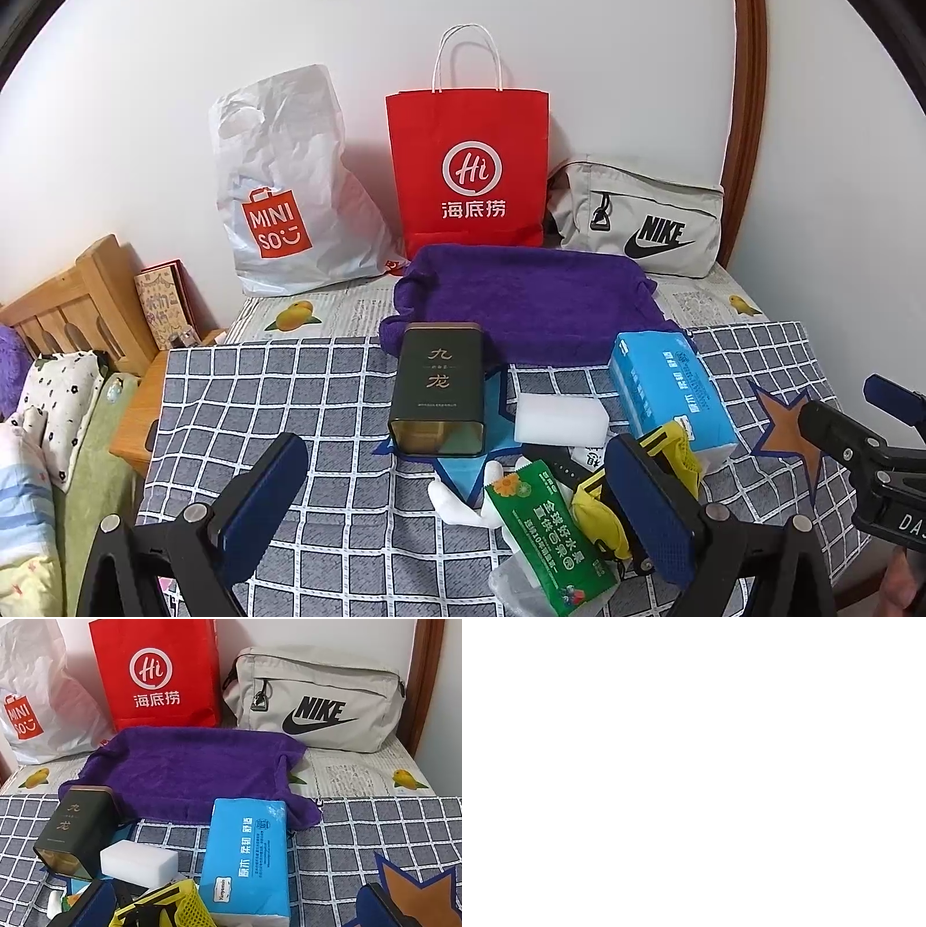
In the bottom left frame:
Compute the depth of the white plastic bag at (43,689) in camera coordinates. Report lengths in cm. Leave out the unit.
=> 41.7
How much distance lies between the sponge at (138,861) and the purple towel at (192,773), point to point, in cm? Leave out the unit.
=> 21.7
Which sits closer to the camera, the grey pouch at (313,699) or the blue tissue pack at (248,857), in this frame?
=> blue tissue pack
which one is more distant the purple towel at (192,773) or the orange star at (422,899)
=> purple towel
